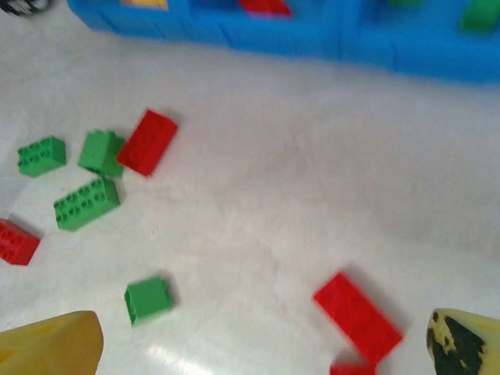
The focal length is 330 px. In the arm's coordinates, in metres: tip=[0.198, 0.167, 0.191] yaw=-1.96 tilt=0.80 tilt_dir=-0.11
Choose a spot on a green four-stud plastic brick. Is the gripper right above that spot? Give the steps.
Green four-stud plastic brick: at (147, 298)
Going straight down, the gripper lands at: (323, 313)
Gap right in the image ≈ -0.149 m
Gap up in the image ≈ 0.011 m
Image right, in the arm's axes = (cos(yaw), sin(yaw)) = (cos(-1.96), sin(-1.96)) = (-0.379, -0.925)
Image up, in the arm's axes = (-sin(yaw), cos(yaw)) = (0.925, -0.379)
Move = gap right * image right + gap up * image up = -0.149 * (-0.379, -0.925) + 0.011 * (0.925, -0.379) = (0.067, 0.134) m
Goal = tip + move = (0.198, 0.167) + (0.067, 0.134) = (0.265, 0.301) m
Length of the move = sqrt(0.067^2 + 0.134^2) = 0.150 m
Lined up (within 0.02 m)? 0.150 >= 0.02, so no
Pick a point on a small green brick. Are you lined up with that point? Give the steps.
Small green brick: at (44, 155)
Going straight down, the gripper lands at: (323, 313)
Gap right in the image ≈ -0.297 m
Gap up in the image ≈ 0.167 m
Image right, in the arm's axes = (cos(yaw), sin(yaw)) = (cos(-1.96), sin(-1.96)) = (-0.379, -0.925)
Image up, in the arm's axes = (-sin(yaw), cos(yaw)) = (0.925, -0.379)
Move = gap right * image right + gap up * image up = -0.297 * (-0.379, -0.925) + 0.167 * (0.925, -0.379) = (0.267, 0.211) m
Goal = tip + move = (0.198, 0.167) + (0.267, 0.211) = (0.465, 0.378) m
Length of the move = sqrt(0.267^2 + 0.211^2) = 0.340 m
Lined up (within 0.02 m)? 0.340 >= 0.02, so no
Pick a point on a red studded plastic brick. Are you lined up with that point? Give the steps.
Red studded plastic brick: at (141, 153)
Going straight down, the gripper lands at: (323, 313)
Gap right in the image ≈ -0.168 m
Gap up in the image ≈ 0.149 m
Image right, in the arm's axes = (cos(yaw), sin(yaw)) = (cos(-1.96), sin(-1.96)) = (-0.379, -0.925)
Image up, in the arm's axes = (-sin(yaw), cos(yaw)) = (0.925, -0.379)
Move = gap right * image right + gap up * image up = -0.168 * (-0.379, -0.925) + 0.149 * (0.925, -0.379) = (0.201, 0.099) m
Goal = tip + move = (0.198, 0.167) + (0.201, 0.099) = (0.399, 0.266) m
Length of the move = sqrt(0.201^2 + 0.099^2) = 0.224 m
Lined up (within 0.02 m)? 0.224 >= 0.02, so no
